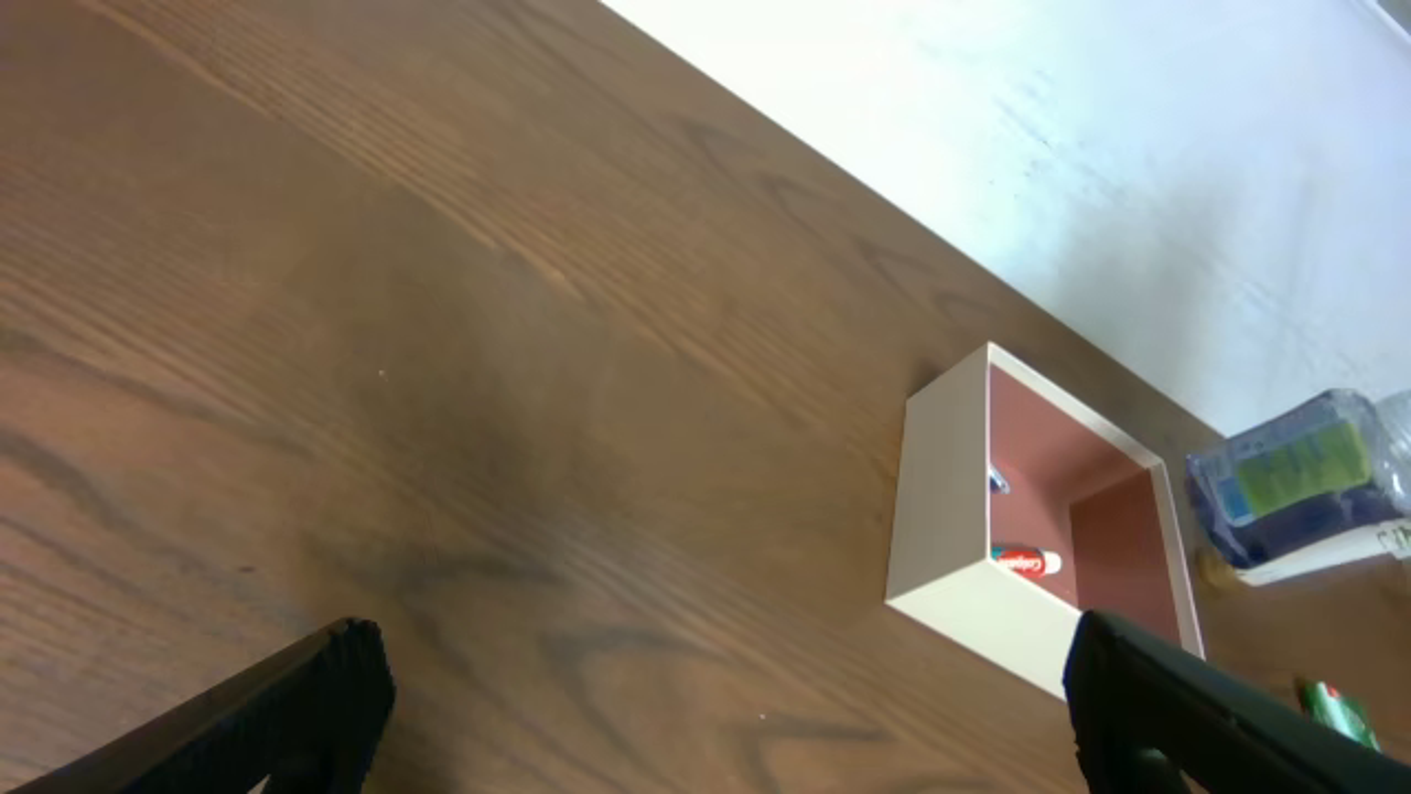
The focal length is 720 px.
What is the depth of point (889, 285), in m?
0.669
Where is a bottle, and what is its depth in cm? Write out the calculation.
Pixel: (1306, 481)
Edges: (1289, 413), (1330, 534)
Size in pixels = sqrt((1330 - 1289)^2 + (534 - 413)^2) = 128 px
Actual size ≈ 7.0 cm
Depth = focal length * actual size / size in pixels = 720 * 7.0 / 128 = 39.4 cm
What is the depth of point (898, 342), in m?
0.631
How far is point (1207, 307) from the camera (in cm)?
74.3
